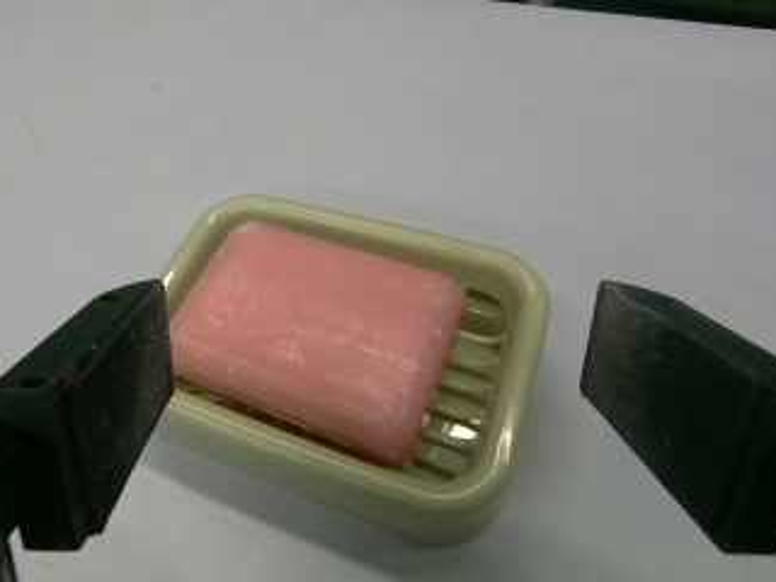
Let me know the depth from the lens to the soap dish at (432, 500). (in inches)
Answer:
5.1 inches
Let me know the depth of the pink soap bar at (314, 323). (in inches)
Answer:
5.8 inches
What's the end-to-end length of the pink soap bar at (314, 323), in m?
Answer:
0.076 meters
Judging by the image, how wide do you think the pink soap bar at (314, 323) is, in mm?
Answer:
52 millimeters
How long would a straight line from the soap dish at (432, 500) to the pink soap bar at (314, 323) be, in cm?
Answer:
5.5 centimeters
